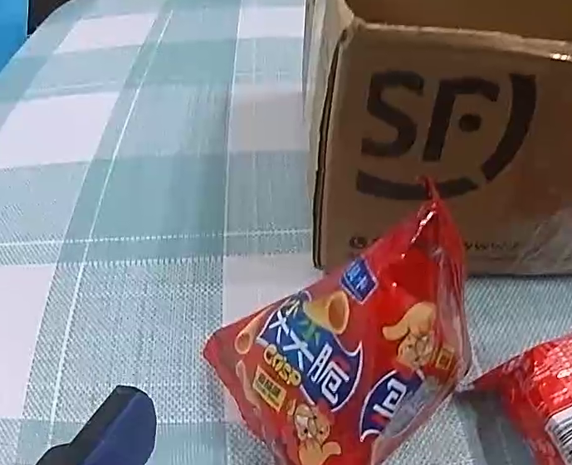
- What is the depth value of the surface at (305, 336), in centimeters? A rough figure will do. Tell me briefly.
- Along the camera's viewing axis, the surface at (305, 336) is 16 cm out.
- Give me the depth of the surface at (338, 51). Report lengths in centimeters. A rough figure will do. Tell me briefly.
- The surface at (338, 51) sits 17 cm from the camera.
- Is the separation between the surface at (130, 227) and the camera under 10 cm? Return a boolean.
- false
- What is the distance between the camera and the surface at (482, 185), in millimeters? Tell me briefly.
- The surface at (482, 185) lies at roughly 207 mm from the camera.
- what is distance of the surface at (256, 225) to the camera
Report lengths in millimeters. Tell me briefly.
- Measured from the camera, the surface at (256, 225) is 285 mm away.
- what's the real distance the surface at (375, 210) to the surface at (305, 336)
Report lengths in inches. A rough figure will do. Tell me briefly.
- The distance of the surface at (375, 210) from the surface at (305, 336) is about 3 in.
